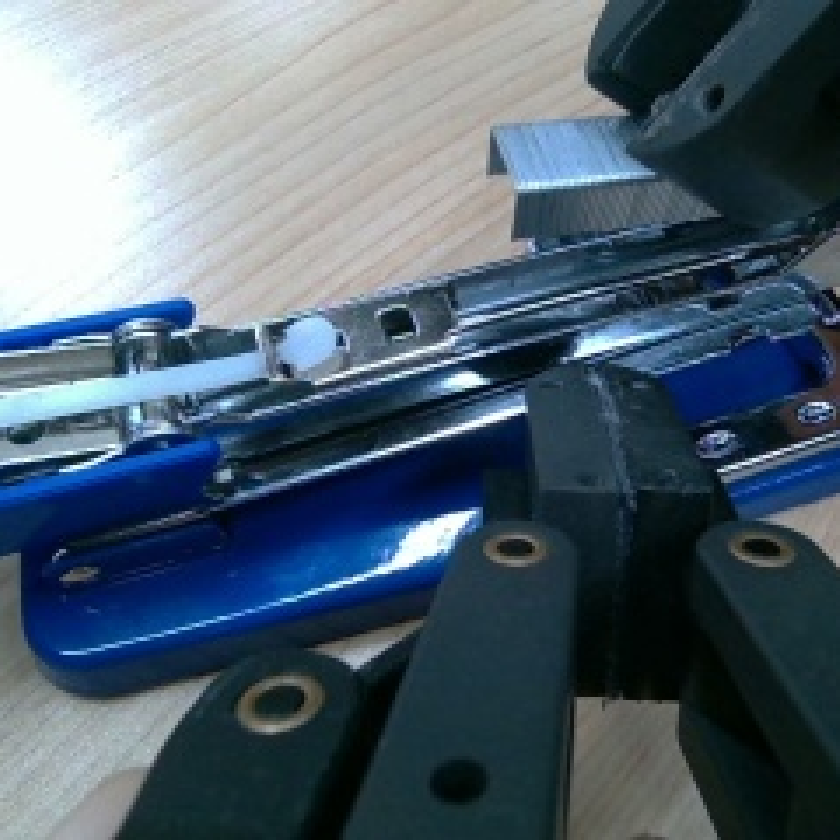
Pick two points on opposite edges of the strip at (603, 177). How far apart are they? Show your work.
Real size ≈ 1.5 cm
Edge pixels: (598, 115), (609, 234)
Size in pixels = √((609 − 598)² + (234 − 115)²) = 120 px
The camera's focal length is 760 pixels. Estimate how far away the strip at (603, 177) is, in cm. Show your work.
Distance = focal length × real size ÷ size in pixels = 760 × 1.5 ÷ 120 = 9.5 cm
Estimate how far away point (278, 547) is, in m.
0.104
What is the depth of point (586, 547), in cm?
6.3
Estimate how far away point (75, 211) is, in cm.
15.3
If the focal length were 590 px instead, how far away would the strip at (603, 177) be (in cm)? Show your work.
Distance = focal length × real size ÷ size in pixels = 590 × 1.5 ÷ 120 = 7.4 cm
